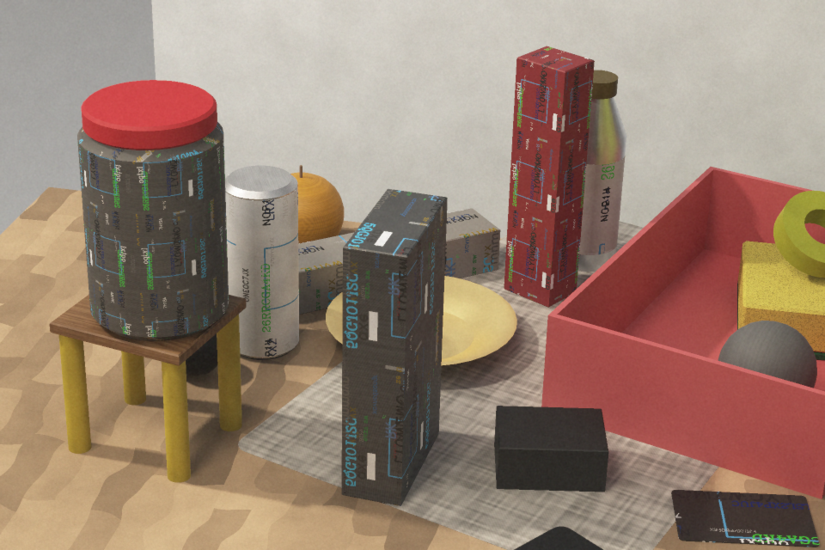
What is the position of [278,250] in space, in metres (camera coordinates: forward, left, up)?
(1.153, 0.094, 0.017)

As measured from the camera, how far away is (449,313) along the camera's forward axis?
4.117 ft

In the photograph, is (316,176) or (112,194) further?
(316,176)

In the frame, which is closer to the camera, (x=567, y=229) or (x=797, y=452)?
(x=797, y=452)

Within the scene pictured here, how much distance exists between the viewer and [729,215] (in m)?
1.343

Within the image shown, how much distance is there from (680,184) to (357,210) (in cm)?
34.1

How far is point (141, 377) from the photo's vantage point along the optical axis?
44.43 inches

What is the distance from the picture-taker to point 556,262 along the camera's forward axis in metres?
1.262

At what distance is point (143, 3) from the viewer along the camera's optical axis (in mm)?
4274

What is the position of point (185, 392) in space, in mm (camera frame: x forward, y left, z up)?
(1028, 142, -73)

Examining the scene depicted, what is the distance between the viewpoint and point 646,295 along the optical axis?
4.151 feet

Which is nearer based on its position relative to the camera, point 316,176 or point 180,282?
point 180,282

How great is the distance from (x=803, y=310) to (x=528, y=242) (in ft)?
0.701

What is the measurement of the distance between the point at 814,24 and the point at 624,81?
18.8 centimetres

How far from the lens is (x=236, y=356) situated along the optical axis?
108.5 centimetres

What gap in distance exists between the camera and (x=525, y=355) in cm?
120.9

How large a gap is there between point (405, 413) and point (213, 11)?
784 mm
